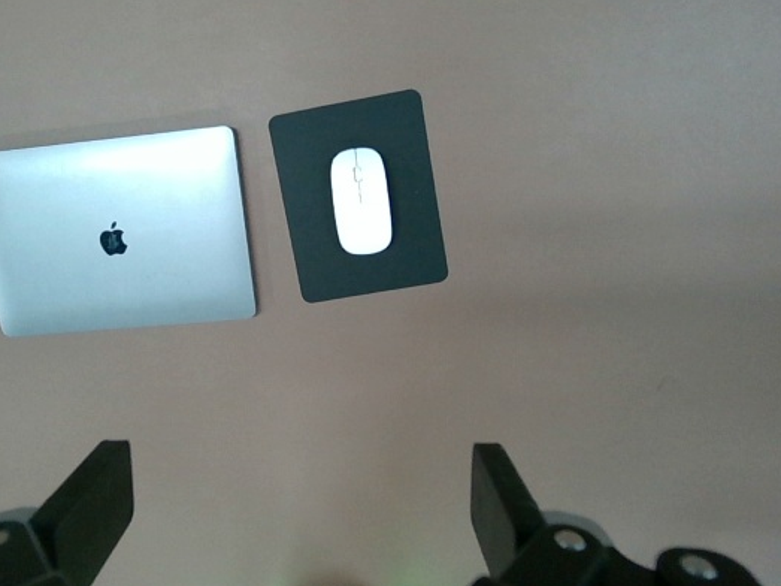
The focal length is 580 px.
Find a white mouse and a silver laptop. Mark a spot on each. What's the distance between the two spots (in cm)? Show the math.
White mouse: pixel (357, 172), depth ≈ 61.0 cm
Silver laptop: pixel (112, 232), depth ≈ 64.3 cm
Offset in the image plane ≈ 27.8 cm
Depth offset = 64.3 − 61.0 = 3.3 cm
Distance = √(offset in the image plane² + depth offset²) = √(27.8² + 3.3²) = 28.0 cm
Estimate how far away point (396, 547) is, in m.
0.70
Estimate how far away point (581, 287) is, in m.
0.63
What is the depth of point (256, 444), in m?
0.69
